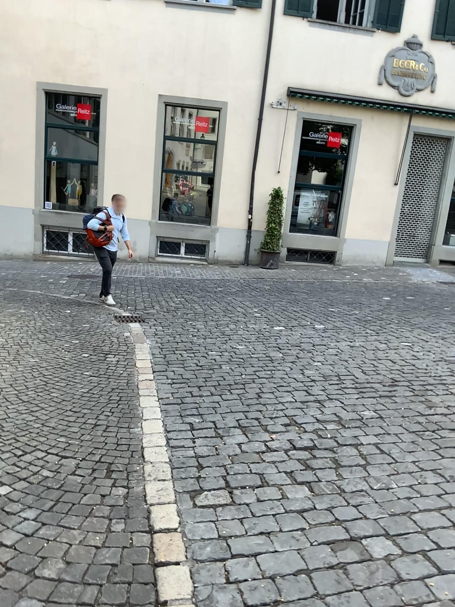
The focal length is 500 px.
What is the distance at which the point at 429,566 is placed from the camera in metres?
2.03

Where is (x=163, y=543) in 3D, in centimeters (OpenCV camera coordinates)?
(-27, 102, 213)

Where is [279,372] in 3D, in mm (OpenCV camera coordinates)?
(467, 644, 4605)

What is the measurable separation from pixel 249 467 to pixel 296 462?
29 cm

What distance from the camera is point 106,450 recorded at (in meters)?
2.97

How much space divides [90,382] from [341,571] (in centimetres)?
273

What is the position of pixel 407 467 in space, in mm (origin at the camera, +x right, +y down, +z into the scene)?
(1025, 946, 2887)

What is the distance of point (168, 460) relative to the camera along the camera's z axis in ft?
9.49

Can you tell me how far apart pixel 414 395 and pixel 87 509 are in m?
2.78

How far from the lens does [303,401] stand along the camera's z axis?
3.93 m

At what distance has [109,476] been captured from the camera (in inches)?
105

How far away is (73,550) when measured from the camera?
2.05m

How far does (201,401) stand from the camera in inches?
152

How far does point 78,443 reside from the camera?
3.03 meters

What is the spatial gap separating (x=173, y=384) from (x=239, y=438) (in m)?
1.15

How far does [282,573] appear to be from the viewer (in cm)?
197

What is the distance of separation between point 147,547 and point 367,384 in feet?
9.00
